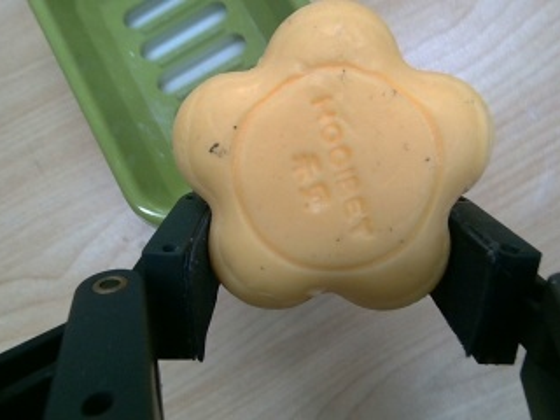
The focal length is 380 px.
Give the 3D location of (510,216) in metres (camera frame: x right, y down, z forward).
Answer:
(0.095, 0.003, 0.155)

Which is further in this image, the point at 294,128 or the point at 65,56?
the point at 65,56

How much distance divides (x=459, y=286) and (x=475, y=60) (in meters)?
0.12

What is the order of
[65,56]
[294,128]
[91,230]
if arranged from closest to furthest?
[294,128]
[65,56]
[91,230]

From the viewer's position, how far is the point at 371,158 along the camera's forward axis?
6.4 centimetres

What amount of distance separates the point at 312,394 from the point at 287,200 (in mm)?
123

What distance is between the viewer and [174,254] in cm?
6.8

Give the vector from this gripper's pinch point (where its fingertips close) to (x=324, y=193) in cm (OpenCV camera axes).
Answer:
(-0.3, -0.5, -4.6)

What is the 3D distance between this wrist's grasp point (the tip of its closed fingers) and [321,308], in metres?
0.06

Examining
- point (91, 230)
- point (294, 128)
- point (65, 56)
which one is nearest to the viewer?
point (294, 128)

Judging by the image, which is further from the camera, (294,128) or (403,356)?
(403,356)

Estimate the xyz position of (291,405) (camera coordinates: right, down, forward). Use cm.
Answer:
(0.5, 8.3, 16.1)

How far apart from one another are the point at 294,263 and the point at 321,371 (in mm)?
110

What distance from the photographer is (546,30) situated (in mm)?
159

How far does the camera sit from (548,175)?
0.15 metres

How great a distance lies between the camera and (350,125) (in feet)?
0.21

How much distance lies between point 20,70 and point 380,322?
0.20 metres

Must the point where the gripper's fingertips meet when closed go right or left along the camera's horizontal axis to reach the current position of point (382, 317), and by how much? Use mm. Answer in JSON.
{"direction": "right", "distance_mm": 32}

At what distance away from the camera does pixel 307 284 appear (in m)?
0.07

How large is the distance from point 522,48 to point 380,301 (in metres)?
0.15

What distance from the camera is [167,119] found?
0.16 metres

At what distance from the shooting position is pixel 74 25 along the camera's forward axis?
0.520 ft

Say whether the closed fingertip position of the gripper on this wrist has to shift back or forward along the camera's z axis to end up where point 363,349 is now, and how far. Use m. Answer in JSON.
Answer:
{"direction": "forward", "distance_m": 0.047}

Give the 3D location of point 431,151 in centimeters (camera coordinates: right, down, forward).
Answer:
(2.5, -1.0, 6.3)

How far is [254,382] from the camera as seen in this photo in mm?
163

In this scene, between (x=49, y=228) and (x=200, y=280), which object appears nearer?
(x=200, y=280)

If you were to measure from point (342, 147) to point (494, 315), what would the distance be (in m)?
0.04
